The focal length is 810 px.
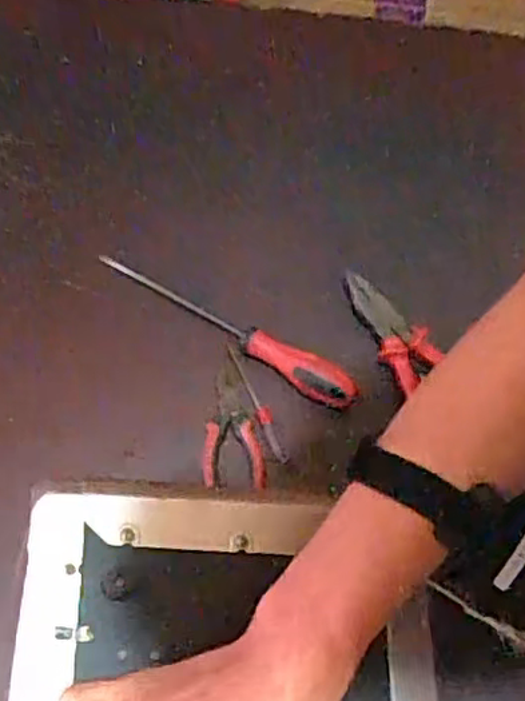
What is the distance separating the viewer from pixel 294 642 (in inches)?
14.79

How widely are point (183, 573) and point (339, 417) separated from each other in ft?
0.790

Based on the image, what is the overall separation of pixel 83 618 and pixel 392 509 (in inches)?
6.81

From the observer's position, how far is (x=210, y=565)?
1.470ft

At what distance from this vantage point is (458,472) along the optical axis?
42.7 centimetres

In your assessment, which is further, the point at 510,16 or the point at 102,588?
the point at 510,16

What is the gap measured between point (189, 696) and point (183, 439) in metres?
0.311

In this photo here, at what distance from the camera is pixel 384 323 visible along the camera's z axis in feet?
2.276

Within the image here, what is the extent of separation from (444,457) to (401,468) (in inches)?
1.92

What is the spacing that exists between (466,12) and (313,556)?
1.236 m

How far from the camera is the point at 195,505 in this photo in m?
0.458

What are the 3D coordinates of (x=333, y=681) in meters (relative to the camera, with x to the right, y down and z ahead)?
(0.034, 0.160, 0.376)

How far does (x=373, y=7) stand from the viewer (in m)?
1.513

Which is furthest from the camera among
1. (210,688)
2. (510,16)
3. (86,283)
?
(510,16)

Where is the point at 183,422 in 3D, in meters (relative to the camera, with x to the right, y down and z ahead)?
(-0.065, 0.062, 0.665)

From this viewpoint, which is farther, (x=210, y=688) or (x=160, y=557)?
(x=160, y=557)

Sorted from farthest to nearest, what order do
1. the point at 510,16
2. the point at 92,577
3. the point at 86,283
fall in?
1. the point at 510,16
2. the point at 86,283
3. the point at 92,577

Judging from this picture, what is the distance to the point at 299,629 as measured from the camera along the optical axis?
37.8 centimetres

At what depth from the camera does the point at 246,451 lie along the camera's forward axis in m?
0.649

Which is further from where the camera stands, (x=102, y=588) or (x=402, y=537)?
(x=102, y=588)

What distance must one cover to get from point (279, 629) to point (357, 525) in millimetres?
63

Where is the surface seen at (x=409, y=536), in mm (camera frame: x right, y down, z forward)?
(71, 91, 386)

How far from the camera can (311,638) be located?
37.6cm
